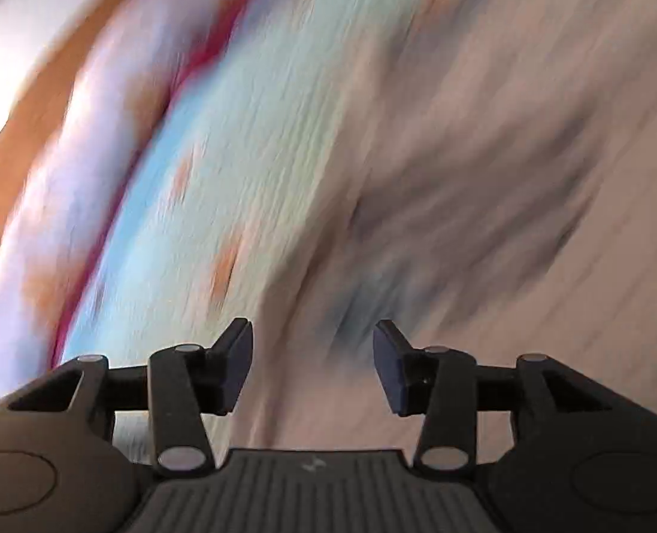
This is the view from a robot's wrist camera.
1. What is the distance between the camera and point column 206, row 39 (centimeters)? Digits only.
122.7
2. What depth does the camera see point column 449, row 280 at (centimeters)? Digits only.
22.7
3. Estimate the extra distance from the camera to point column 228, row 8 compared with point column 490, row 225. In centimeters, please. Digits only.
105.9
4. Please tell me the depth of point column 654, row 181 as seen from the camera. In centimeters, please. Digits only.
15.3
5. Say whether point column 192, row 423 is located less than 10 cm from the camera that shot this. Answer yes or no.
Yes
